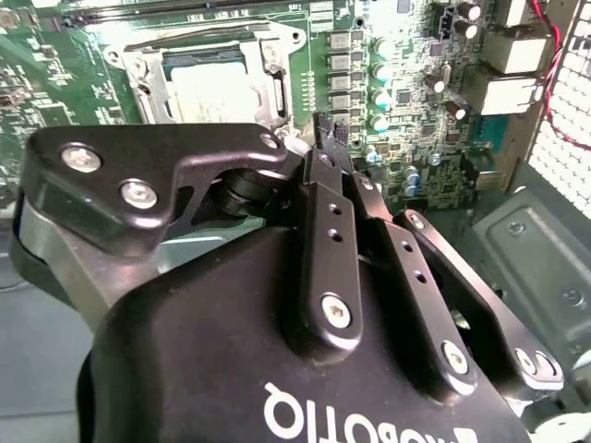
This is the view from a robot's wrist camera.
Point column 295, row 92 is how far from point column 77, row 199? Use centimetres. 15.6 centimetres
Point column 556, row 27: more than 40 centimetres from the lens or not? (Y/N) N
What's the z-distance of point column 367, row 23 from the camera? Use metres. 0.183 metres
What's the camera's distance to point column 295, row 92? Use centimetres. 20.2 centimetres
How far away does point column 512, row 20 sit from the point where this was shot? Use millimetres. 170 millimetres
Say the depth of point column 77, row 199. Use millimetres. 67 millimetres
